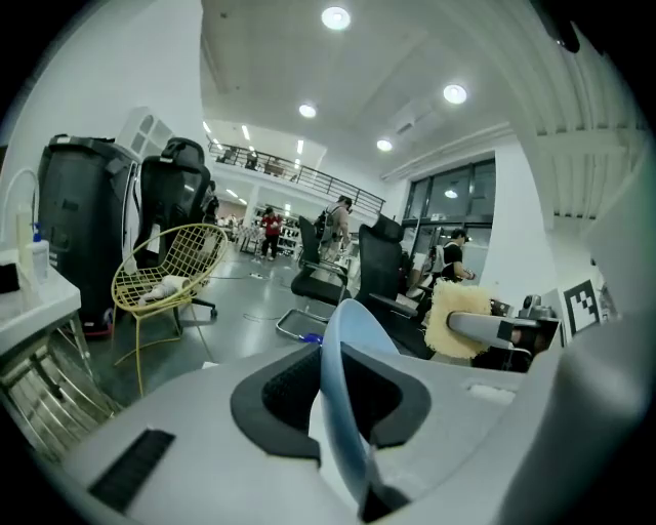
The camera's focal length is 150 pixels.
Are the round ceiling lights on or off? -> On
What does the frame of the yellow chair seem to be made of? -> Metal wire
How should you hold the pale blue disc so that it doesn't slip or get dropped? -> Grip its rim firmly but gently
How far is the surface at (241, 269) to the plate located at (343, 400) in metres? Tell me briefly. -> 2.95 meters or so.
